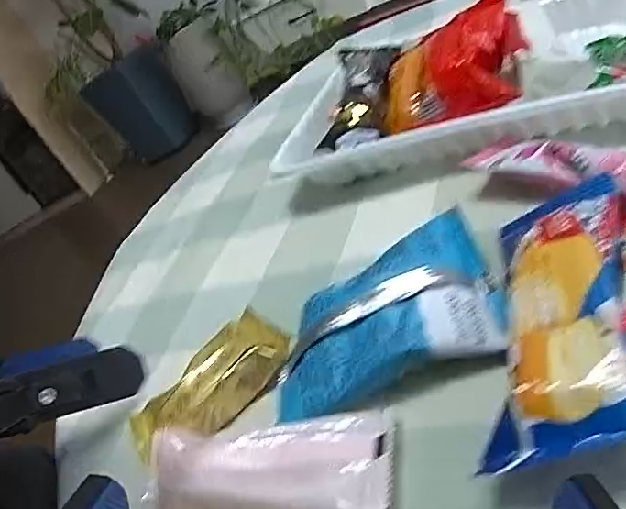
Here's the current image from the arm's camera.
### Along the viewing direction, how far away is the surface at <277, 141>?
20.5 in

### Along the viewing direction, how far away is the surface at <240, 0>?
85.3 in

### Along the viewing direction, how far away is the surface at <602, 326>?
6.1 in

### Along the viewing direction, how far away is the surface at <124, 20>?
96.8 in

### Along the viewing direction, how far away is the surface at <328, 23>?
80.3 in

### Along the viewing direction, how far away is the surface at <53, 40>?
107.3 in

